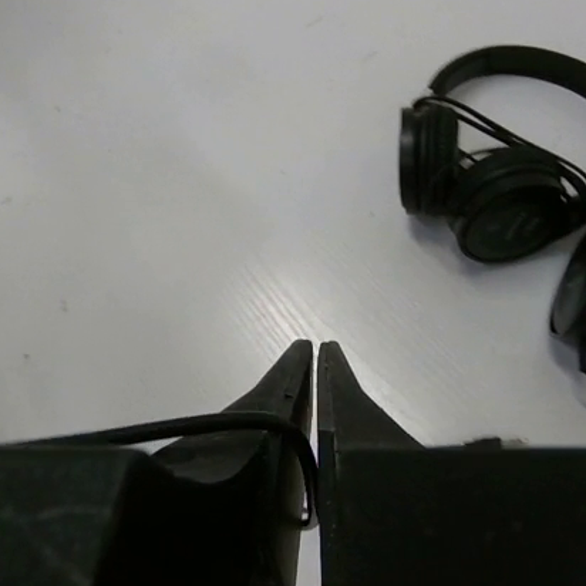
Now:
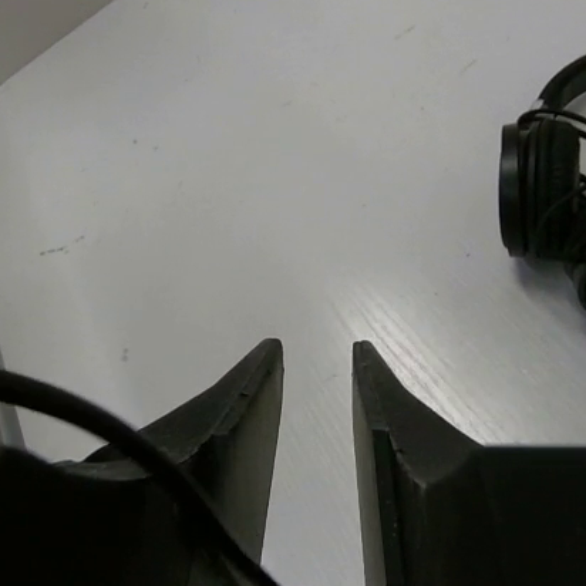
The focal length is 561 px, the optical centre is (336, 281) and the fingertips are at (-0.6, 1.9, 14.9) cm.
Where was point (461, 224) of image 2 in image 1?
[366, 188]
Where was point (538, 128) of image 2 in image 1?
[428, 111]
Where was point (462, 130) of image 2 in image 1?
[366, 108]
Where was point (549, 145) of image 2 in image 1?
[436, 125]
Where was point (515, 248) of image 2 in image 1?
[410, 207]
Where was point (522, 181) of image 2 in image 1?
[416, 152]
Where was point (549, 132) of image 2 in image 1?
[437, 115]
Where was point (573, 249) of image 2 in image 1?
[454, 206]
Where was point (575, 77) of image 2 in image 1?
[455, 72]
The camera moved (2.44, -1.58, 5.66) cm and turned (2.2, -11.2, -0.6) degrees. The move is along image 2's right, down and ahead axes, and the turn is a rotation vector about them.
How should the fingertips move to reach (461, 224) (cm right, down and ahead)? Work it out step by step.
Match in image 1: (366, 188)
Lens distortion: small
Corrected for the turn = (366, 188) rotated by (-2.2, 11.2, 0.6) degrees = (479, 209)
Shift in x = 479 - 461 = 18 px
Pixels from centre = 479 - 336 = 143 px
Depth = (focal length · move right - pixels from centre · move ahead) / shift = (561 · 2.44 - 143 · 5.66) / 18 = (1368.84 - 809.38) / 18 = 559.46 / 18 = 31.1 cm
Right of the camera = (x - centre x) · depth / focal length = (461 - 336) · 31.1 / 561 = 6.9 cm
Down from the camera = (y - centre y) · depth / focal length = (224 - 281) · 31.1 / 561 = -3.2 cm
Offset = (right, down, depth) - fingertips = (6.9, -3.2, 31.1) - (-0.6, 1.9, 14.9) = (7.5, -5.1, 16.2) cm
Between the fingers? no
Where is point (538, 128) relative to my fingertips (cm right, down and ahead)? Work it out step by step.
Match in image 1: (428, 111)
Lens distortion: small
Corrected for the turn = (428, 111) rotated by (-2.2, 11.2, 0.6) degrees = (546, 128)
Shift in x = 546 - 538 = 8 px, too small to triangulate
Estimated depth ≈ 25.8 cm
Right of the camera = (x - centre x) · depth / focal length = (538 - 336) · 25.8 / 561 = 9.3 cm
Down from the camera = (y - centre y) · depth / focal length = (128 - 281) · 25.8 / 561 = -7.0 cm
Offset = (right, down, depth) - fingertips = (9.3, -7.0, 25.8) - (-0.6, 1.9, 14.9) = (9.9, -8.9, 10.9) cm
Between the fingers? no
